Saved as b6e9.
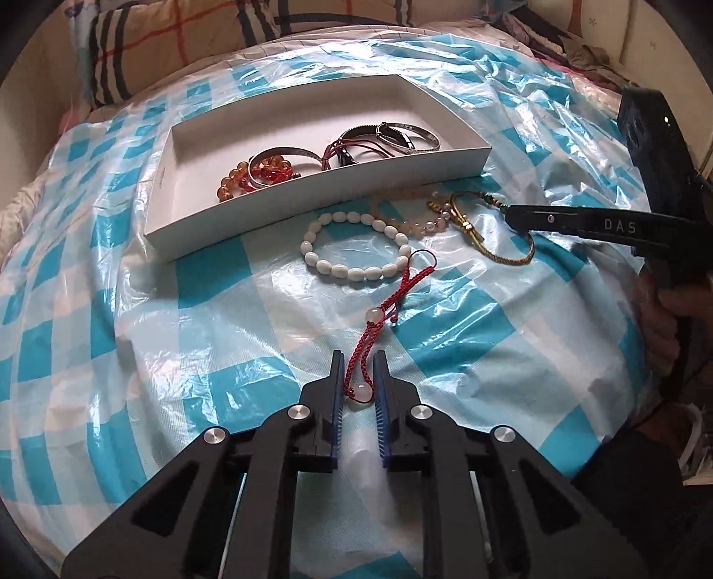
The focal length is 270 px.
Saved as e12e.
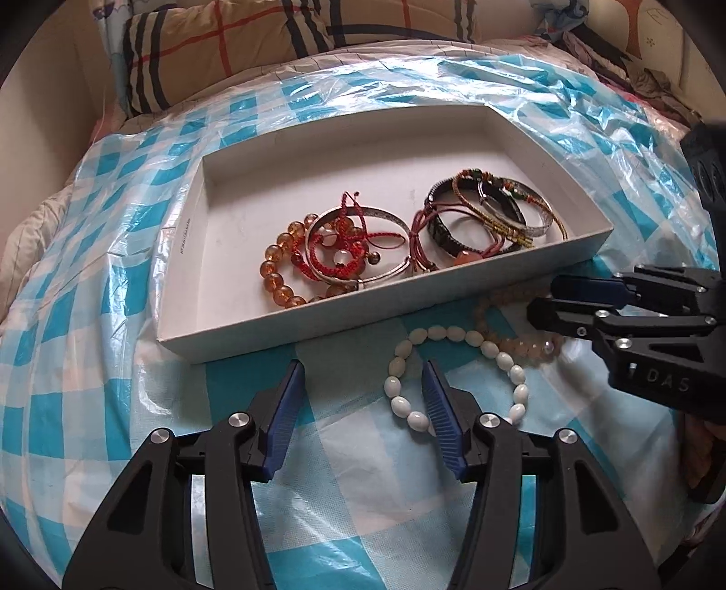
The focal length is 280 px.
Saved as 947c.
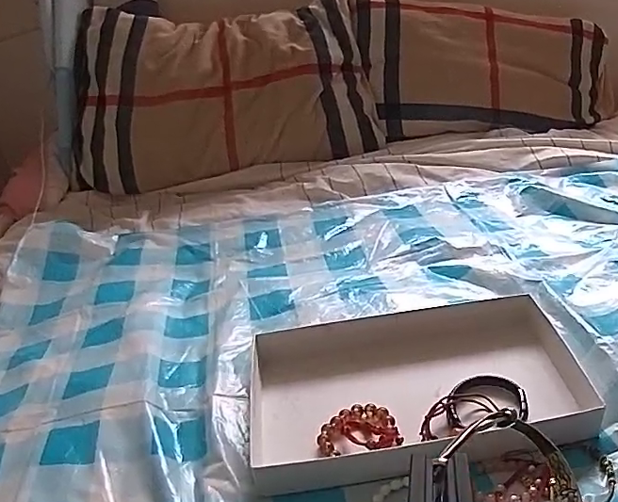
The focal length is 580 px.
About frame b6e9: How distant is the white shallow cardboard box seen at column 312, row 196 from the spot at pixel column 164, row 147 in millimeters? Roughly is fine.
Somewhere around 183 mm.
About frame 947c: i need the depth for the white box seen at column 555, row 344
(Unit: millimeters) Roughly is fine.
Its depth is about 512 mm.
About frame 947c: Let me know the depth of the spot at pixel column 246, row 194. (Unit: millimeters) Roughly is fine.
Close to 1083 mm.
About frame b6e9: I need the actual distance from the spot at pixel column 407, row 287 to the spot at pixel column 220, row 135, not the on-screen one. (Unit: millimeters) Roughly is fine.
That's roughly 274 mm.
